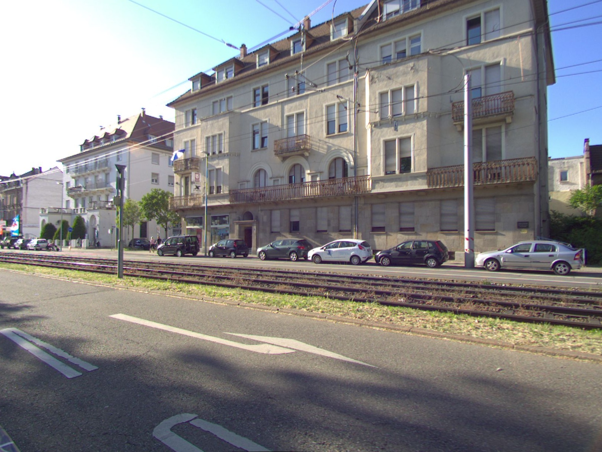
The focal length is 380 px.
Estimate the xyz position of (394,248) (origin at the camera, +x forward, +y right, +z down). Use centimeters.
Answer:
(2103, 511, 120)

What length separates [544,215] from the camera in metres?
25.5

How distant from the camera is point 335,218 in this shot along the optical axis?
28.3 metres

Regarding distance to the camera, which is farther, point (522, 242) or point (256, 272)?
point (522, 242)

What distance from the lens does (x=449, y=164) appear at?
939 inches

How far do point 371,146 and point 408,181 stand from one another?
11.6 feet

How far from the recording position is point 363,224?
2694cm

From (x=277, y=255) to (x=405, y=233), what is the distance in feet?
28.2

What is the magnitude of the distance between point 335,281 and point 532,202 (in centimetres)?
1508

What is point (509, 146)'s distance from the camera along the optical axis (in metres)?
22.1

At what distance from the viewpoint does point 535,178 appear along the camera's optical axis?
68.3ft

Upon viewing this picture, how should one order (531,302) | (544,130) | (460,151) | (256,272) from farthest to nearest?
(544,130), (460,151), (256,272), (531,302)

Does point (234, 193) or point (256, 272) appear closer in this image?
point (256, 272)

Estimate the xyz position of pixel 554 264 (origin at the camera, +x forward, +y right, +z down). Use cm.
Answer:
(1724, 1098, 164)

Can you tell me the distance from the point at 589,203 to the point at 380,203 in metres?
24.3

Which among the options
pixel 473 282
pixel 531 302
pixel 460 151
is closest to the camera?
pixel 531 302

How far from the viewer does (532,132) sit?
21610mm

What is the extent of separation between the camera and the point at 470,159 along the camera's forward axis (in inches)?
786

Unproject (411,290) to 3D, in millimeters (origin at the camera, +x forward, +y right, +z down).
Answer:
(10333, 2951, 1693)

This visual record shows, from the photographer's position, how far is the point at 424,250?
2014cm

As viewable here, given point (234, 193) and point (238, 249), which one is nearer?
point (238, 249)

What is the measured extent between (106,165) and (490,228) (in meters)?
57.4

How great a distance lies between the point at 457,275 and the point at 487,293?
19.2ft
